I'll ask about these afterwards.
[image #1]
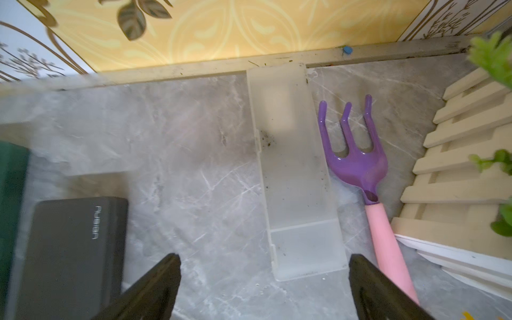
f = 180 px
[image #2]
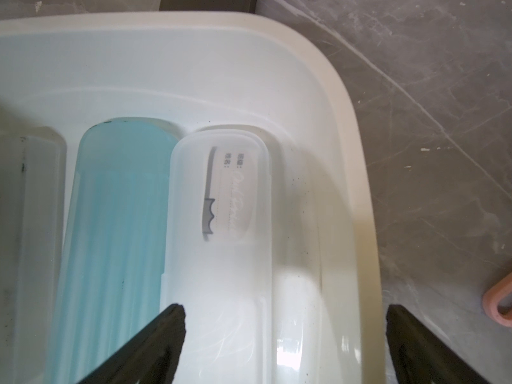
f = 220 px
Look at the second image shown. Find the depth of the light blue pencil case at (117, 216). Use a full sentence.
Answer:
The light blue pencil case at (117, 216) sits 6.7 in from the camera.
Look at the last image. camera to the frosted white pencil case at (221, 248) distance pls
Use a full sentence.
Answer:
Looking through the camera, the frosted white pencil case at (221, 248) is about 6.1 in away.
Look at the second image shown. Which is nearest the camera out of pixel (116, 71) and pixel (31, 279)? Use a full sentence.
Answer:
When pixel (116, 71) and pixel (31, 279) are compared by distance to the camera, the closer is pixel (116, 71).
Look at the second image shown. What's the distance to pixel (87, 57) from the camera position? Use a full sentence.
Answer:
From the lens, pixel (87, 57) is about 5.2 in away.
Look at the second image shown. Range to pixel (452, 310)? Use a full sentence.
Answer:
The distance from the camera to pixel (452, 310) is 5.3 in.
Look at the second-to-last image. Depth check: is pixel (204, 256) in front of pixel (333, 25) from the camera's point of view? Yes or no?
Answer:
yes
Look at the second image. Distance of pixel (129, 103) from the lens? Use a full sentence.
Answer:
From the lens, pixel (129, 103) is about 6.6 in away.
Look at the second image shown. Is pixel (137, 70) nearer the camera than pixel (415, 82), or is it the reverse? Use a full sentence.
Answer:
Checking pixel (137, 70) against pixel (415, 82), the one with less depth is pixel (137, 70).
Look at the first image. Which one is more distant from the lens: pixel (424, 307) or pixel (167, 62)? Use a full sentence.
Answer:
Given pixel (424, 307) and pixel (167, 62), the farther one from the lens is pixel (167, 62).
